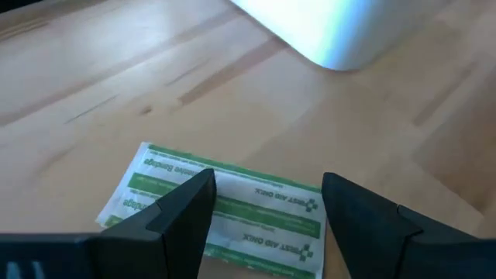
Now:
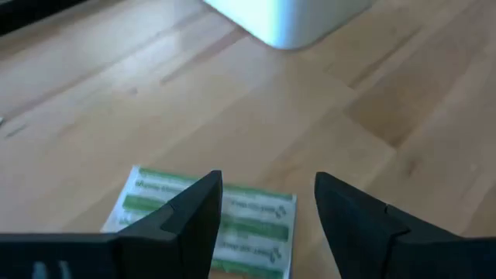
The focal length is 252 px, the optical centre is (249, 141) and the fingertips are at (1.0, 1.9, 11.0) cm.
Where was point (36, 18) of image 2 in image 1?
out of view
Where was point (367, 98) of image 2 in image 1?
[437, 141]
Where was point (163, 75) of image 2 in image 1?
[181, 91]
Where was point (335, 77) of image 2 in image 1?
[395, 109]
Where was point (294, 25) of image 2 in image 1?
[350, 47]
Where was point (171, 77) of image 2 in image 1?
[192, 94]
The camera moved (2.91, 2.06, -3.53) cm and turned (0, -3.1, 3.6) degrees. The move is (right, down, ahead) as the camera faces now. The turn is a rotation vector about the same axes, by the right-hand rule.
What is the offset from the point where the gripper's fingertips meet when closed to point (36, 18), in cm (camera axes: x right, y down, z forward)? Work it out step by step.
In image 1: out of view, so can't triangulate
Estimated depth ≈ 20.9 cm
Right of the camera ≈ -17.9 cm
Down from the camera ≈ -10.4 cm
From the fingertips = (right, down, depth) - fingertips = (-17.9, -10.4, 20.9) - (1.0, 1.9, 11.0) = (-18.9, -12.3, 9.9) cm
Between the fingers? no
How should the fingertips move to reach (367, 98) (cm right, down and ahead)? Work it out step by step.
In image 1: (437, 141)
Lens distortion: small
Corrected for the turn = (437, 141) rotated by (0, 3.1, -3.6) degrees = (459, 128)
Shift in x = 459 - 367 = 92 px
Pixels from centre = 459 - 249 = 210 px
Depth = (focal length * move right - pixels from centre * move ahead) / shift = (252 * 2.91 - 210 * (-3.53)) / 92 = (733.32 - (-741.3)) / 92 = 1474.62 / 92 = 16.0 cm
Right of the camera = (x - centre x) * depth / focal length = (367 - 249) * 16.0 / 252 = 7.5 cm
Down from the camera = (y - centre y) * depth / focal length = (98 - 141) * 16.0 / 252 = -2.7 cm
From the fingertips = (right, down, depth) - fingertips = (7.5, -2.7, 16.0) - (1.0, 1.9, 11.0) = (6.5, -4.6, 5.0) cm
Between the fingers? no
